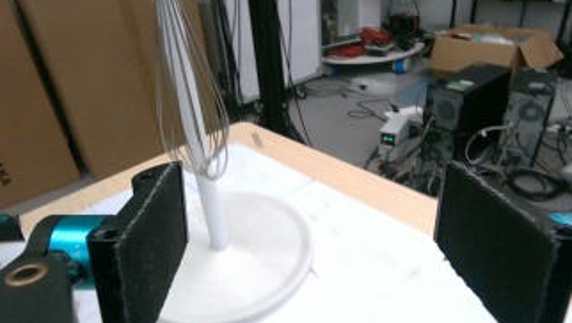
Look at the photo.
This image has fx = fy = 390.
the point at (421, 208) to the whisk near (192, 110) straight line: 324 millimetres
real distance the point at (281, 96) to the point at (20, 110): 1190 millimetres
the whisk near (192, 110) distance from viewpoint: 341 millimetres
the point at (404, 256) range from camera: 410 millimetres
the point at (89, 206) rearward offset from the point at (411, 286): 170 millimetres
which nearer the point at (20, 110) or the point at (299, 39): the point at (20, 110)
